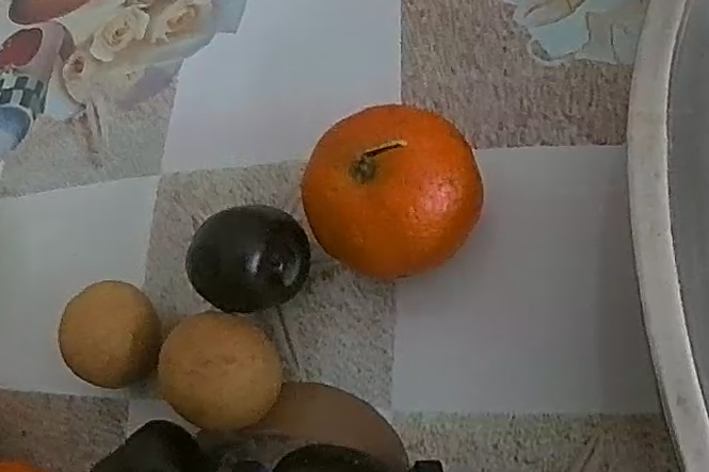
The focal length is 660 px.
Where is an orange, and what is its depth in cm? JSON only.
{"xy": [388, 179], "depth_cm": 12.1}
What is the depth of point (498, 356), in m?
0.135
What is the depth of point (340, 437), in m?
0.141
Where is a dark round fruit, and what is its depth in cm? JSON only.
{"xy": [246, 261], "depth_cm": 13.4}
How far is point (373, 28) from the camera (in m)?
0.164
